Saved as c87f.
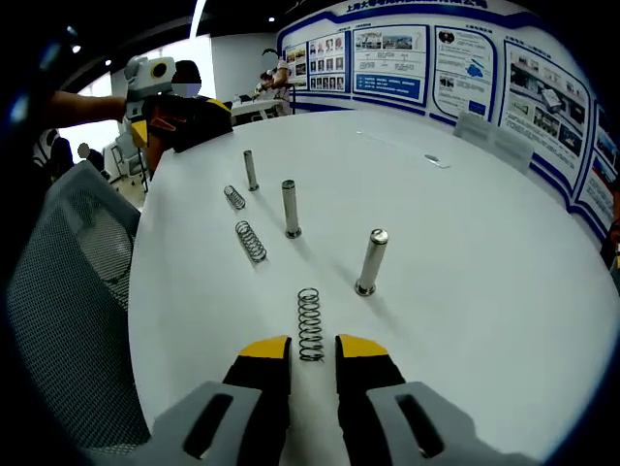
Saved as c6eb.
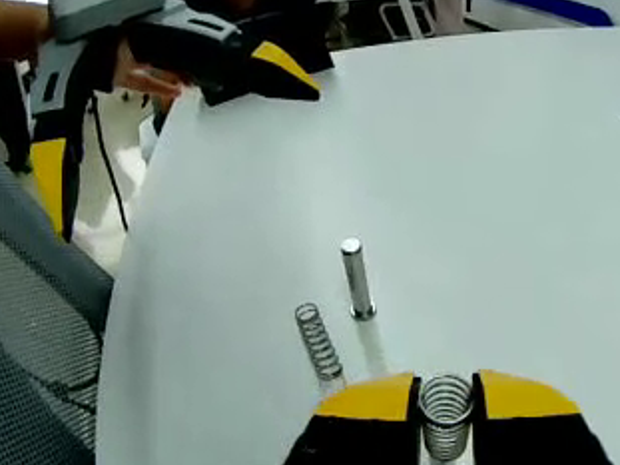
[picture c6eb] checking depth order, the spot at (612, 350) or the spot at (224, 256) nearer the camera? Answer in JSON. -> {"value": "spot at (612, 350)"}
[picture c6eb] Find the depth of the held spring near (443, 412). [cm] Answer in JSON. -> {"value_cm": 10.8}
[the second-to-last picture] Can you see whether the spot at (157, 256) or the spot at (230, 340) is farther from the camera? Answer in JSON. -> {"value": "spot at (157, 256)"}
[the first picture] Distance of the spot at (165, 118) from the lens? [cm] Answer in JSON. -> {"value_cm": 22.8}
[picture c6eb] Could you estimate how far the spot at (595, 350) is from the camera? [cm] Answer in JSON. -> {"value_cm": 20.1}
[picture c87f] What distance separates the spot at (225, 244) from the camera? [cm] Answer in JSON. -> {"value_cm": 19.9}
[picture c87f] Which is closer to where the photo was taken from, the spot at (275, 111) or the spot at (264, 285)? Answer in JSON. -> {"value": "spot at (264, 285)"}
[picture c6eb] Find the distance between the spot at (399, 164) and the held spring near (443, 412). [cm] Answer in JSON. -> {"value_cm": 32.1}
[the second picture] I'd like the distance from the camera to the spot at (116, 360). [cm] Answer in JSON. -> {"value_cm": 27.3}
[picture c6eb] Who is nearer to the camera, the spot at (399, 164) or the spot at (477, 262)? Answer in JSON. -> {"value": "spot at (477, 262)"}
